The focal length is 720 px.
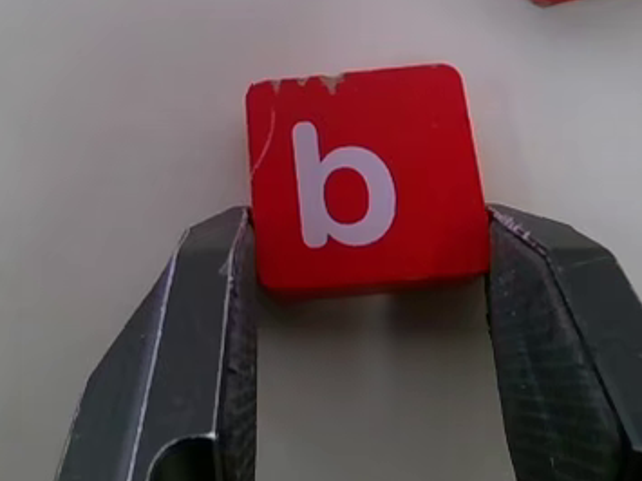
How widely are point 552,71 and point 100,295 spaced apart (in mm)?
77

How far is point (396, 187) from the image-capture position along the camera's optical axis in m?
0.100

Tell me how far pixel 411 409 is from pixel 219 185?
4.1 centimetres

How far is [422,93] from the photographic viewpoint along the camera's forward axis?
103mm

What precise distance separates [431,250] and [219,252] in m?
0.030

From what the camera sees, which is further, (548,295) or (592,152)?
(592,152)

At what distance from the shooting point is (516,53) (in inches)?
4.47

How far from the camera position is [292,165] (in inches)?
3.95

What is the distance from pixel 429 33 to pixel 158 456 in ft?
0.262

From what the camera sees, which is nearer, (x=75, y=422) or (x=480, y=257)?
(x=75, y=422)

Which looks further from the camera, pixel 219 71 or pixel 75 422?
pixel 219 71

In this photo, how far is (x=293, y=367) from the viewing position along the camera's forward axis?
0.325ft

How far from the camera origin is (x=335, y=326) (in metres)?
0.101

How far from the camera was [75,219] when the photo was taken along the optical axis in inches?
4.14

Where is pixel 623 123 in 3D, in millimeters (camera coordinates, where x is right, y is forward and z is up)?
(46, 112, 18)

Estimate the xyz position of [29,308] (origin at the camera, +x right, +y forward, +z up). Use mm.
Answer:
(-43, 102, -10)

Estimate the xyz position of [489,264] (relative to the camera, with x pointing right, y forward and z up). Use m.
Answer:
(0.022, 0.099, -0.003)

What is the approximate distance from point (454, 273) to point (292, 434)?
0.100 ft

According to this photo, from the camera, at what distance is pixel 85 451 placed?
0.203 feet

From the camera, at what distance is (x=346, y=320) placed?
0.332 feet
